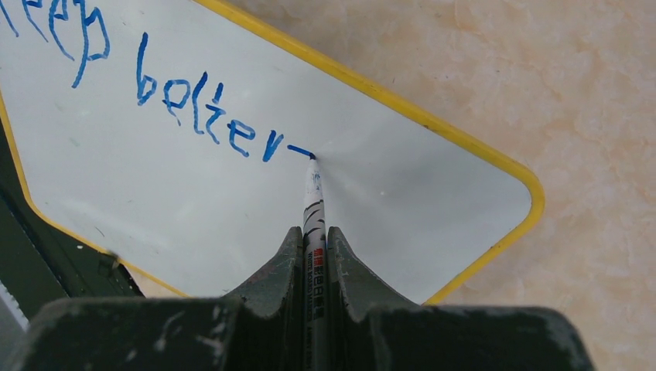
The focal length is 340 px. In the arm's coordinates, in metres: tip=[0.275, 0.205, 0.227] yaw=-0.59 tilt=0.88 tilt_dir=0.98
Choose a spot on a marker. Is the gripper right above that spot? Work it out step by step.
Marker: pixel (315, 258)
Spot straight below the gripper: (322, 208)
Error right in the picture ≈ 0.000 m
Error up in the picture ≈ -0.001 m
Picture right, in the arm's axes = (cos(yaw), sin(yaw)) = (cos(-0.59), sin(-0.59)) = (0.831, -0.556)
Picture up, in the arm's axes = (-sin(yaw), cos(yaw)) = (0.556, 0.831)
Move = error right · picture right + error up · picture up = 0.000 · (0.831, -0.556) + (-0.001) · (0.556, 0.831) = (-0.001, -0.001) m
Goal = tip + move = (0.275, 0.205) + (-0.001, -0.001) = (0.274, 0.204) m
Length of the move = √((-0.001)² + (-0.001)²) = 0.001 m
Lined up (within 0.02 m)? 0.001 < 0.02, so yes
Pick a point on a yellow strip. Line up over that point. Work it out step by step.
Yellow strip: pixel (481, 151)
Spot straight below the gripper: (322, 208)
Error right in the picture ≈ 0.080 m
Error up in the picture ≈ 0.039 m
Picture right, in the arm's axes = (cos(yaw), sin(yaw)) = (cos(-0.59), sin(-0.59)) = (0.831, -0.556)
Picture up, in the arm's axes = (-sin(yaw), cos(yaw)) = (0.556, 0.831)
Move = error right · picture right + error up · picture up = 0.080 · (0.831, -0.556) + 0.039 · (0.556, 0.831) = (0.088, -0.012) m
Goal = tip + move = (0.275, 0.205) + (0.088, -0.012) = (0.363, 0.193) m
Length of the move = √(0.088² + (-0.012)²) = 0.089 m
Already lined up (within 0.02 m)? 0.089 ≥ 0.02, so no
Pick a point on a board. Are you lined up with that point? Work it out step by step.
Board: pixel (172, 106)
Spot straight below the gripper: (322, 208)
Error right in the picture ≈ -0.090 m
Error up in the picture ≈ 0.071 m
Picture right, in the arm's axes = (cos(yaw), sin(yaw)) = (cos(-0.59), sin(-0.59)) = (0.831, -0.556)
Picture up, in the arm's axes = (-sin(yaw), cos(yaw)) = (0.556, 0.831)
Move = error right · picture right + error up · picture up = -0.090 · (0.831, -0.556) + 0.071 · (0.556, 0.831) = (-0.035, 0.109) m
Goal = tip + move = (0.275, 0.205) + (-0.035, 0.109) = (0.240, 0.314) m
Length of the move = √((-0.035)² + 0.109²) = 0.114 m
Lined up (within 0.02 m)? 0.114 ≥ 0.02, so no
